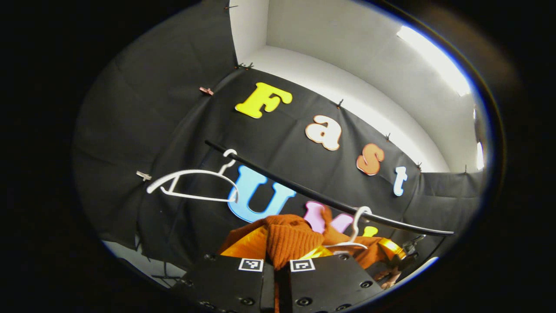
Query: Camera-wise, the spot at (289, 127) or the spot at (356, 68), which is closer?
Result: the spot at (289, 127)
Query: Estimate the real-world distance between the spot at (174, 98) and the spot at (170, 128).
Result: 8.5 in
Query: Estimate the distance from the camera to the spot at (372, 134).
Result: 33.7 in
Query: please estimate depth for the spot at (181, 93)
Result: 24.2 in
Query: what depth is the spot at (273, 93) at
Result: 33.9 in
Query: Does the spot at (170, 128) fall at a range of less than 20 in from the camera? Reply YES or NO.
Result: NO
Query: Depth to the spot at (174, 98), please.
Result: 23.3 in
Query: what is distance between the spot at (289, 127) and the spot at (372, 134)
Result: 25.2 in
